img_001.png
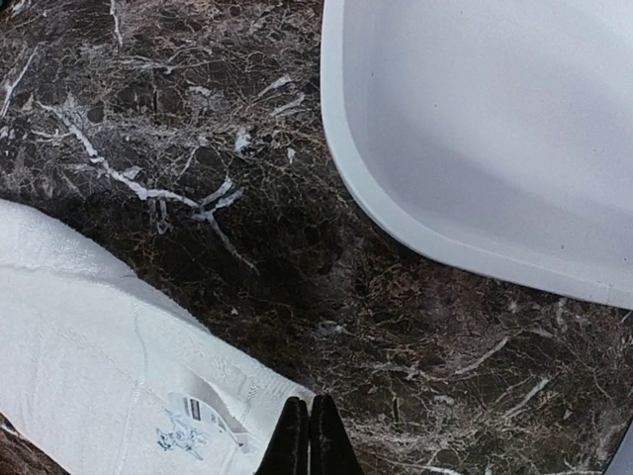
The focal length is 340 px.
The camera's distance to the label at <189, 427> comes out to 17.7 centimetres.
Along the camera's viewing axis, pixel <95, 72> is 19.9 centimetres out.
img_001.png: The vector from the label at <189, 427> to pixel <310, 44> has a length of 25.3 centimetres.
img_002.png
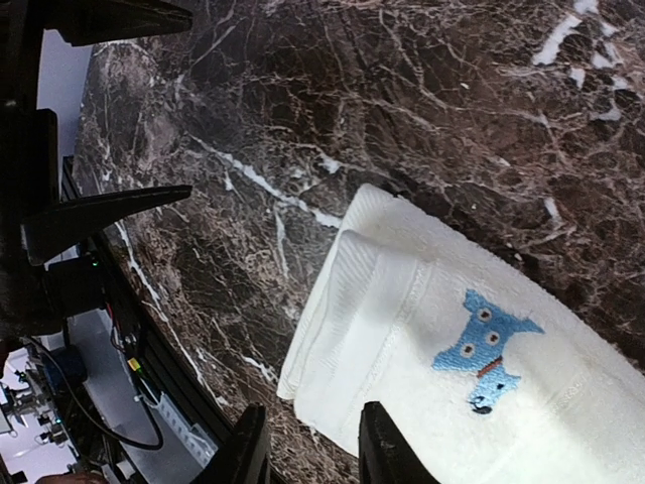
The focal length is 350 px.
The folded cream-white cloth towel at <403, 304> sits 11.5 centimetres from the camera.
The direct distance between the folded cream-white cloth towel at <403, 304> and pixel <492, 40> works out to 10.2 centimetres.
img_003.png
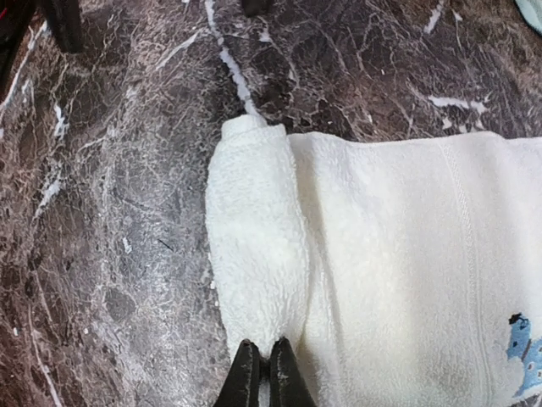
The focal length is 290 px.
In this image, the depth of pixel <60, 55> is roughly 16.3 centimetres.
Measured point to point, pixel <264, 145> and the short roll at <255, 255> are 4.2 centimetres apart.
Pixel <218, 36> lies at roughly 14.8 centimetres from the camera.
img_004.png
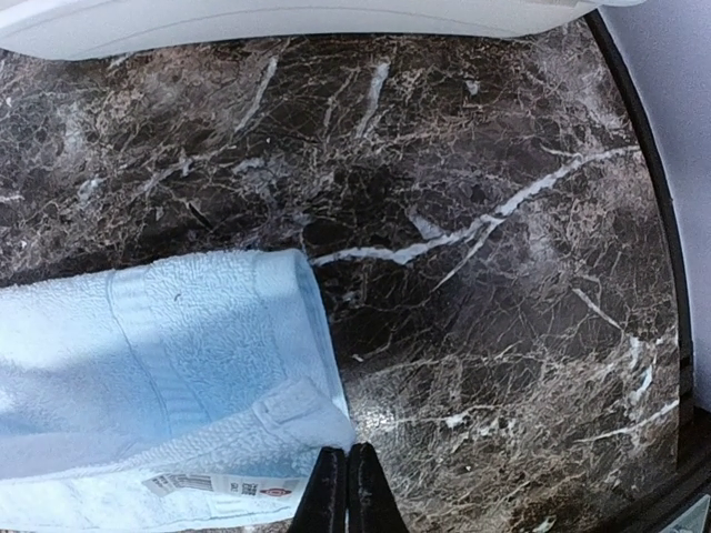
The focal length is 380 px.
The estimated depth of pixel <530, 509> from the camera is 17.4 centimetres.
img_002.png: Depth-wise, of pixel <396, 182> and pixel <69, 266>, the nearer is pixel <396, 182>.
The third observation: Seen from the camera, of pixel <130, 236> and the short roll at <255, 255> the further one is pixel <130, 236>.
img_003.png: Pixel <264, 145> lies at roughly 11.0 centimetres from the camera.
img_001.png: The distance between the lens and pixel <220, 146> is 19.4 centimetres.
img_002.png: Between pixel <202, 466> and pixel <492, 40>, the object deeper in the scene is pixel <202, 466>.
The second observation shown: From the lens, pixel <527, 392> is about 9.7 centimetres away.
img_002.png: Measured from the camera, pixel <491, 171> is 11.2 centimetres away.
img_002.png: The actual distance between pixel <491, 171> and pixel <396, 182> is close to 3.9 centimetres.
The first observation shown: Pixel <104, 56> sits 19.9 centimetres from the camera.
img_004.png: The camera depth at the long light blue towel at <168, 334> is 14.7 centimetres.
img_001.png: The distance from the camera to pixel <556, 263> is 18.4 centimetres.
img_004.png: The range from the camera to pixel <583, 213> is 17.0 centimetres.
